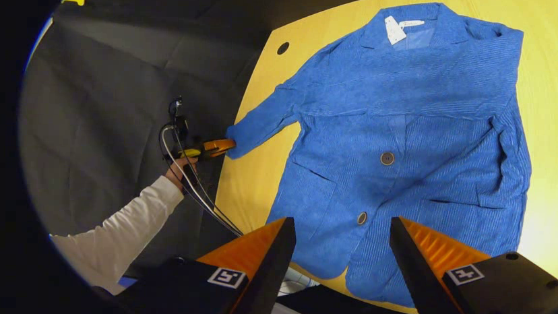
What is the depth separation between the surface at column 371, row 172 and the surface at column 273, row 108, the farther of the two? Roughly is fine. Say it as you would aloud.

twenty-four centimetres

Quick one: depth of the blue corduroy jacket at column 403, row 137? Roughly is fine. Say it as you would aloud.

twenty-eight centimetres

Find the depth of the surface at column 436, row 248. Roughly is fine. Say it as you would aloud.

eight centimetres

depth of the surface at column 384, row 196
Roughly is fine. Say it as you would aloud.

twenty-nine centimetres

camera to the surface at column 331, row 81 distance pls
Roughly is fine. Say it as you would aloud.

forty-two centimetres

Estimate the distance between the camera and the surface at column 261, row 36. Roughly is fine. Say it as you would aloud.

seventy-three centimetres

